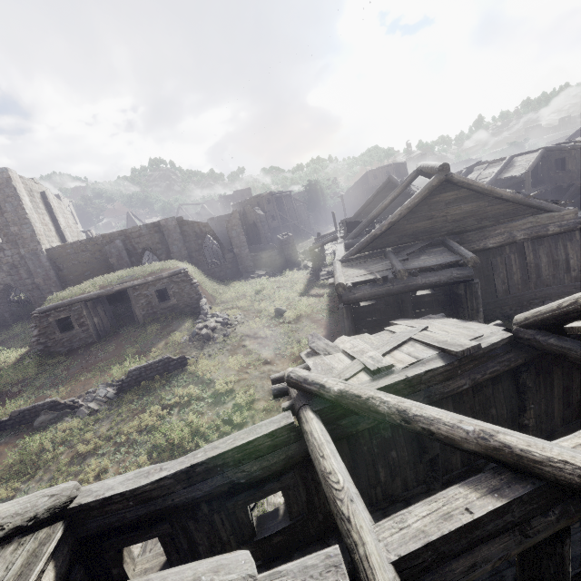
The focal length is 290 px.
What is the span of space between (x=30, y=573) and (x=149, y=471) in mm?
1700

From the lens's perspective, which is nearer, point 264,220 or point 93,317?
point 93,317

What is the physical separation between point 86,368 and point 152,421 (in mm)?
6807

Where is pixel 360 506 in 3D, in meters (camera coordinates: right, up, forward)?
(0.84, -2.59, 3.48)

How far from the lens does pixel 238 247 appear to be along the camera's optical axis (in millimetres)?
27250

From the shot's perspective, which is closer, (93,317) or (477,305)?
(477,305)

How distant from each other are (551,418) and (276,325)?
37.4 ft

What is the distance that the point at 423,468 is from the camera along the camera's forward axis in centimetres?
632

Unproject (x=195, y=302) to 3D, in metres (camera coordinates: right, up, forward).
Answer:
(-6.08, -0.79, 18.61)

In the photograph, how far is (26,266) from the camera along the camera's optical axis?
22.3 meters

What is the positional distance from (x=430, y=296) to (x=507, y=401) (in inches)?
256

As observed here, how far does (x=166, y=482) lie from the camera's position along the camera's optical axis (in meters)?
5.00

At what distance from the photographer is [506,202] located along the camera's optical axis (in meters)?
11.1

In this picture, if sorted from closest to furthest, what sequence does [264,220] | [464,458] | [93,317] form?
[464,458]
[93,317]
[264,220]

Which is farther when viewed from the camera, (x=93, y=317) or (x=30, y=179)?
(x=30, y=179)

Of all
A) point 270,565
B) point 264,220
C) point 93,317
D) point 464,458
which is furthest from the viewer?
point 264,220

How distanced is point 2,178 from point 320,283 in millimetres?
24098

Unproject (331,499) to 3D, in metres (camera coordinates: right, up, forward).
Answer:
(0.53, -2.66, 3.70)

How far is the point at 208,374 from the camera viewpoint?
41.4 feet

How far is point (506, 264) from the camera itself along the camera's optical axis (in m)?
11.6

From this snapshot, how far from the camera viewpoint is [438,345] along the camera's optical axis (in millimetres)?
6027

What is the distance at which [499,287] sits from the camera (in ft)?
38.7

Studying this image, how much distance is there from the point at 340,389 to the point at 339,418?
2.43 feet
